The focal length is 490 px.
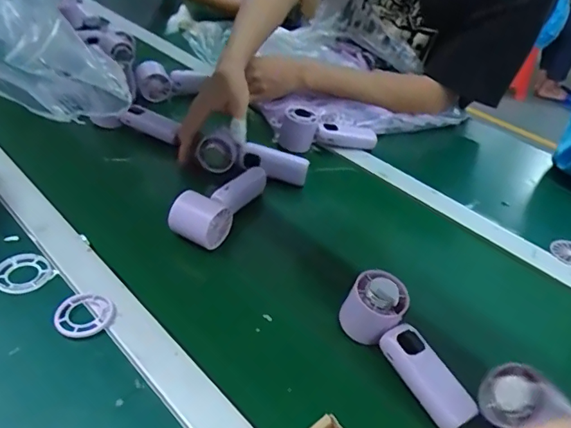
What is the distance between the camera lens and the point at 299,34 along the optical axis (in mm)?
1059

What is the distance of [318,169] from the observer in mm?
823

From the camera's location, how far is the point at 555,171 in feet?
2.668

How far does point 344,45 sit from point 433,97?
0.870 feet

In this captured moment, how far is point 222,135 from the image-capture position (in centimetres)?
69.3

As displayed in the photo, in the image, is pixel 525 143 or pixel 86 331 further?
pixel 525 143

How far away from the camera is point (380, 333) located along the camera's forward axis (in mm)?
465

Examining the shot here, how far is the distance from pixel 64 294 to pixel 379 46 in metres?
0.798

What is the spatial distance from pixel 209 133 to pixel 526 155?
2.878 ft

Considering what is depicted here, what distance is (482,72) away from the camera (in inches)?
34.40

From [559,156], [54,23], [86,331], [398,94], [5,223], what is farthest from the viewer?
[398,94]

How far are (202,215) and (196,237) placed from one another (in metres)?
0.026

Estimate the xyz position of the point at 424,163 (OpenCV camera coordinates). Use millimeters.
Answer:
(263, -95, 925)

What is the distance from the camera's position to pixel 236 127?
695mm

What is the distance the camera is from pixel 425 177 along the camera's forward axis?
3.045 ft

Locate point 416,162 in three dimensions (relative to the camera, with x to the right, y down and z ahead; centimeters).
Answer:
(24.4, -9.7, 91.4)

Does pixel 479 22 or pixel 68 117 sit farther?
pixel 479 22

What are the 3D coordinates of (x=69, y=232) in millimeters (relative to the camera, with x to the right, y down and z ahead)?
(-240, 21, 545)

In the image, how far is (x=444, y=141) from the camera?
93.9 cm

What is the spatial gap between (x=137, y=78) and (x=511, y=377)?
0.753m

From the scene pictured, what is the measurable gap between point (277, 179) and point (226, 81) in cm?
16.5

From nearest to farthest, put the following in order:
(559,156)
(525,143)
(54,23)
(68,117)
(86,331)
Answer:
(54,23) → (68,117) → (86,331) → (559,156) → (525,143)

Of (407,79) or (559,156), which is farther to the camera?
(407,79)
